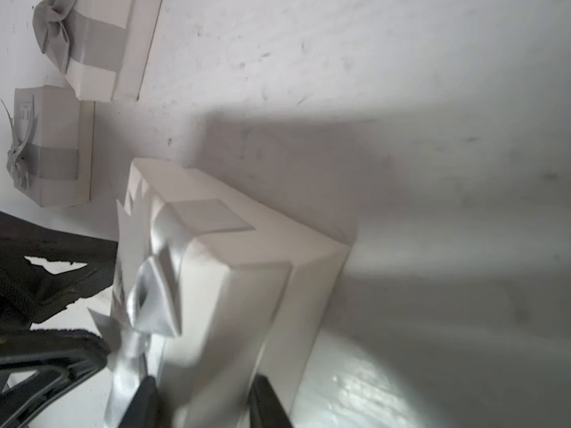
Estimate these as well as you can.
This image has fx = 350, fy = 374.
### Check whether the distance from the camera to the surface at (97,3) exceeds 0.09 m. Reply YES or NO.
YES

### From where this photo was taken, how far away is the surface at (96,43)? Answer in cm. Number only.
15

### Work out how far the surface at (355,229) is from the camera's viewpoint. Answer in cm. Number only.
11

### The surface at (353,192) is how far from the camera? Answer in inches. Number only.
4

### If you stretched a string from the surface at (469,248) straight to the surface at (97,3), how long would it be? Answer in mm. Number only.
165

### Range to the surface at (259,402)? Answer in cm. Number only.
9

